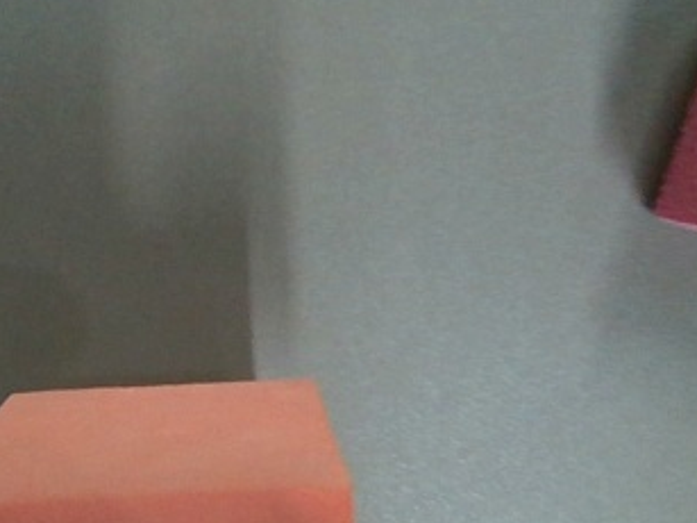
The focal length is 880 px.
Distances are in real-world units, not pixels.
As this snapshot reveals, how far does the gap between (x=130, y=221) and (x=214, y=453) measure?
9.1 centimetres

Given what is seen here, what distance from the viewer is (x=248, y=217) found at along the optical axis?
0.215m

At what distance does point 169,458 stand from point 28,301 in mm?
95

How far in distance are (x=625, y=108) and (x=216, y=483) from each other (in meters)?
0.150

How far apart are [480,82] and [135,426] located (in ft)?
0.398

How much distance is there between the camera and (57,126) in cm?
20.6

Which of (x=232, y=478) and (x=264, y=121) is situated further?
(x=264, y=121)

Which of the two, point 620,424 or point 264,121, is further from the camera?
point 620,424

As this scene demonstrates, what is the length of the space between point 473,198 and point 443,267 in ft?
0.060

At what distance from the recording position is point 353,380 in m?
0.224

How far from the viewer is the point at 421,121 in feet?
0.717

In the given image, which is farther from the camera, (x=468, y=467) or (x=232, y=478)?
(x=468, y=467)

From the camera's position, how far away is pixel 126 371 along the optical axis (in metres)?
0.216

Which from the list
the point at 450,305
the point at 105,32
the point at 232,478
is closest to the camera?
the point at 232,478

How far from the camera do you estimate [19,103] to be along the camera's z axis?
0.670ft

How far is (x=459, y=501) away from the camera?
0.232 m

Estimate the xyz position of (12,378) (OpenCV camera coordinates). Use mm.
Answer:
(-84, 30, 212)

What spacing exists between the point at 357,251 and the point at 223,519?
0.109 metres

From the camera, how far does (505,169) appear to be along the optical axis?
0.223 meters

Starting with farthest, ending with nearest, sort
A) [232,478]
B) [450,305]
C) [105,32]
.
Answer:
[450,305], [105,32], [232,478]

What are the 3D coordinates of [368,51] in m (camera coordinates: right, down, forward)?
(0.005, -0.051, 0.215)

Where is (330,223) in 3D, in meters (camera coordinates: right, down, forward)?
(-0.005, -0.009, 0.218)

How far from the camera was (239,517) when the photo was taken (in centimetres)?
12.1
